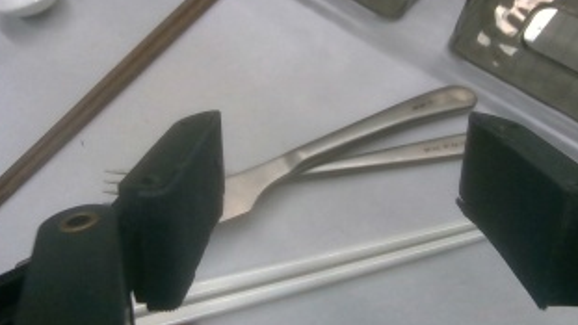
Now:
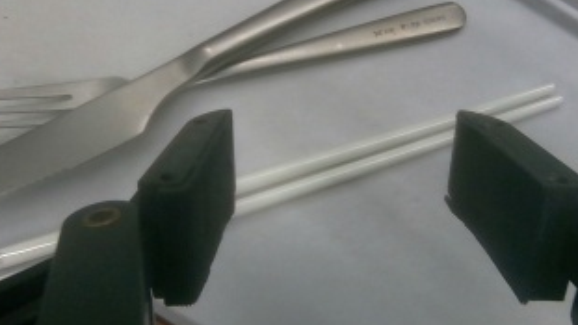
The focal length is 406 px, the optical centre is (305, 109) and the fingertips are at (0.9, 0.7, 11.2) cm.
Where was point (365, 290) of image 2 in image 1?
out of view
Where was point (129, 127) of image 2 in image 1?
[239, 206]
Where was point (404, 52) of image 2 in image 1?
[446, 165]
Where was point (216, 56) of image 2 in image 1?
[307, 158]
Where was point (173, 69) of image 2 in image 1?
[275, 165]
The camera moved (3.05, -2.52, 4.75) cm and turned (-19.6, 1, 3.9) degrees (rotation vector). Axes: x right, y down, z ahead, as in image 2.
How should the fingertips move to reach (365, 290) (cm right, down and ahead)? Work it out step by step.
In image 1: out of view, so can't triangulate
Depth by eye ≈ 14.4 cm
Right of the camera = (x - centre x) · depth / focal length = (365 - 305) · 14.4 / 406 = 2.1 cm
Down from the camera = (y - centre y) · depth / focal length = (290 - 109) · 14.4 / 406 = 6.4 cm
From the fingertips = (right, down, depth) - fingertips = (2.1, 6.4, 14.4) - (0.9, 0.7, 11.2) = (1.2, 5.7, 3.2) cm
Is that point where the fingertips would close? no
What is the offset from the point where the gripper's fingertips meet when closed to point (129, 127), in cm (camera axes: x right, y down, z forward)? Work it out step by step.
In image 1: (239, 206)
Lens distortion: small
Corrected for the turn = (239, 206) rotated by (19.6, -1, -3.9) degrees = (235, 70)
Parallax in x = 235 - 129 = 106 px
Pixels from centre = 235 - 305 = -70 px
Depth = (focal length · move right - pixels from centre · move ahead) / parallax = (406 · 3.05 - (-70) · 4.75) / 106 = (1238.3 - (-332.5)) / 106 = 1570.8 / 106 = 14.8 cm
Right of the camera = (x - centre x) · depth / focal length = (129 - 305) · 14.8 / 406 = -6.4 cm
Down from the camera = (y - centre y) · depth / focal length = (127 - 109) · 14.8 / 406 = 0.7 cm
From the fingertips = (right, down, depth) - fingertips = (-6.4, 0.7, 14.8) - (0.9, 0.7, 11.2) = (-7.3, 0.0, 3.6) cm
Is that point where the fingertips would close? no
